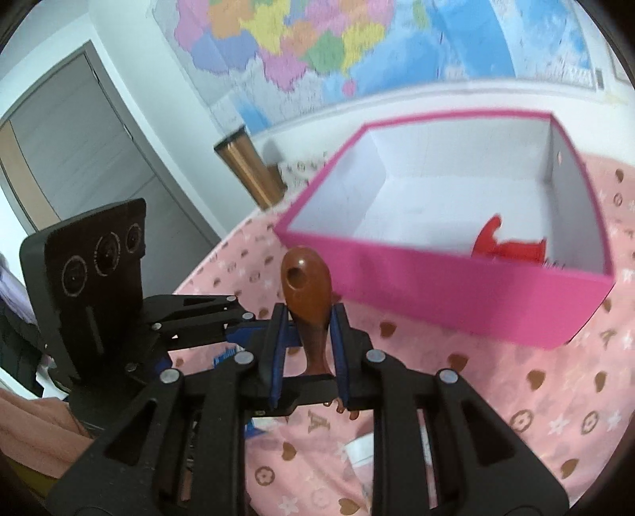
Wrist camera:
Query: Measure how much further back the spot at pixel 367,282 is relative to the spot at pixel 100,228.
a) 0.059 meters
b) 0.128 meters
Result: b)
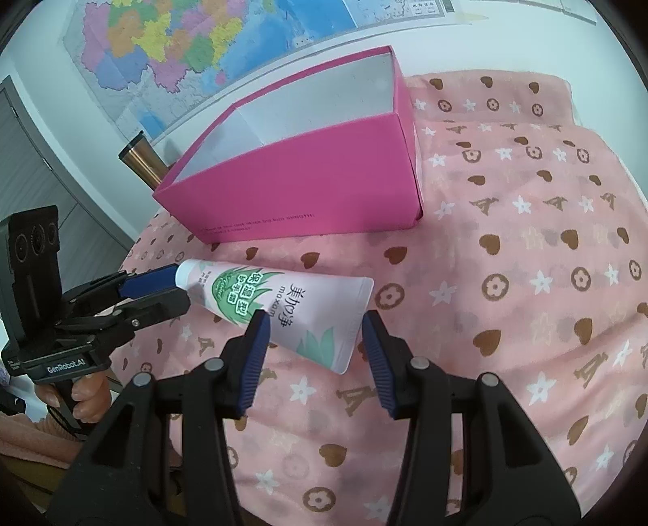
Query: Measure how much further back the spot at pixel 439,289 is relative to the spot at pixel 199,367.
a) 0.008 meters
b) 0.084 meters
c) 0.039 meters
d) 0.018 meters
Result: b)
